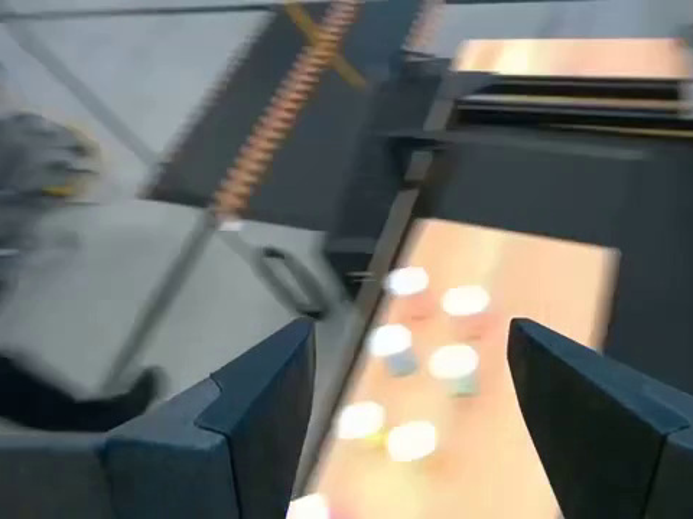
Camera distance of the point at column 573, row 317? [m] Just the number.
0.42
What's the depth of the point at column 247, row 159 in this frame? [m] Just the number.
2.11
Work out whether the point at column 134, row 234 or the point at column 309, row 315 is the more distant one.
point at column 134, row 234
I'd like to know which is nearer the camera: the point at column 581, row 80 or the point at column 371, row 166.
point at column 581, row 80
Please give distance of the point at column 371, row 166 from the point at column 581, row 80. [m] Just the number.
0.51
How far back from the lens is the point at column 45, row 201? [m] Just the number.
2.38
